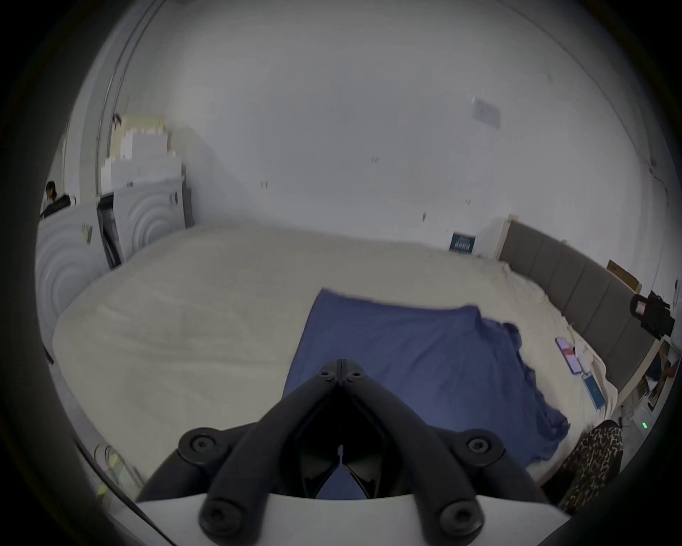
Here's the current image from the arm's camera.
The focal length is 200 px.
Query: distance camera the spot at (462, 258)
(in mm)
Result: 1015 millimeters or so.
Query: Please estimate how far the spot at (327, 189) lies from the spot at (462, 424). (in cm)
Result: Around 116.8 centimeters.
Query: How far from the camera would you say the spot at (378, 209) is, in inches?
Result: 44.2 inches from the camera.
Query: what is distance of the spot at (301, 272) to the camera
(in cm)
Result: Close to 66.3 centimeters.
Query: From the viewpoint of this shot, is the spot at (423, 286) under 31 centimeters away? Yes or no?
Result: no
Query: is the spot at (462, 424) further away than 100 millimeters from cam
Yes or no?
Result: yes
